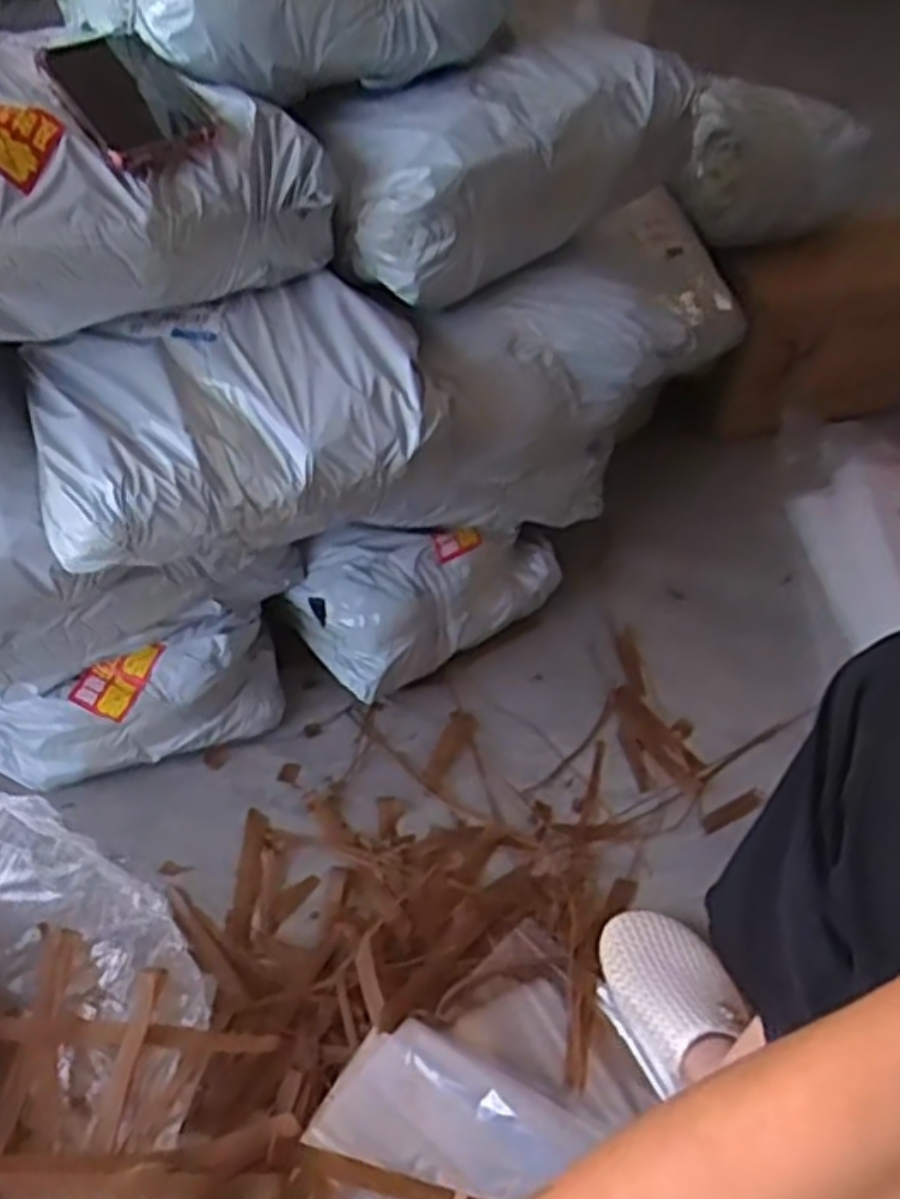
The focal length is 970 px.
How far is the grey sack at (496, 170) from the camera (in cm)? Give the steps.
Endpoints: (335, 213), (691, 117)
Physical size ≈ 31.0 cm
Apparent size = √((691 − 335)² + (213 − 117)²) = 369 px
Depth = focal length × physical size / apparent size = 970 × 31.0 / 369 = 81.5 cm
